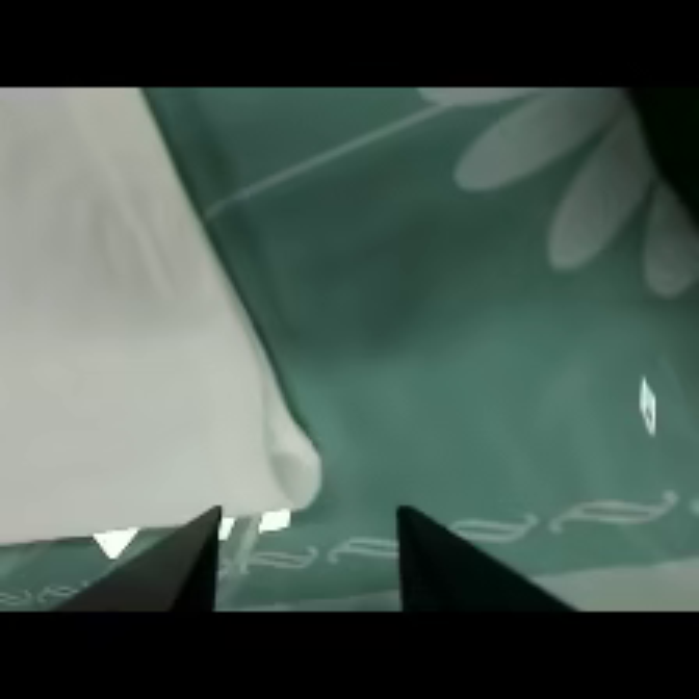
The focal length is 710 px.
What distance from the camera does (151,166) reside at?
20.1 cm

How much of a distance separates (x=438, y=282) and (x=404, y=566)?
0.247 ft

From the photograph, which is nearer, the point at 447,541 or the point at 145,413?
the point at 447,541

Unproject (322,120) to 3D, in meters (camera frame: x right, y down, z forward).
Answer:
(0.005, -0.067, 0.179)

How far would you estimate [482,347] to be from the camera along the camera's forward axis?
195 mm

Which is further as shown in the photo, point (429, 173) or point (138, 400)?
point (138, 400)

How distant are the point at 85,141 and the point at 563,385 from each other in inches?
5.90

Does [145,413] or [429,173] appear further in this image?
[145,413]

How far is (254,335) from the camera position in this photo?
0.218 m

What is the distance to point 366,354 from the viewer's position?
8.19 inches

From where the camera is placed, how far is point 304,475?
9.45 inches

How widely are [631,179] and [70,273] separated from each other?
164 mm

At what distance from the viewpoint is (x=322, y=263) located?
198 mm

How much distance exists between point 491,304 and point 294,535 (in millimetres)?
115

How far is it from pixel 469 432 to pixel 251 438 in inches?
2.86

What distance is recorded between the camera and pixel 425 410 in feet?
0.691

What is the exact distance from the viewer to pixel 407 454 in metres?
0.221

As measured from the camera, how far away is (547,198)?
0.170m

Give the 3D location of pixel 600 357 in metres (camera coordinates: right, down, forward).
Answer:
(0.077, -0.008, 0.186)

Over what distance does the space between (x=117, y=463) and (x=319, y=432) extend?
0.284ft

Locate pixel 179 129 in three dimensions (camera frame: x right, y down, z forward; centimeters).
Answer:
(-3.3, -7.0, 19.3)
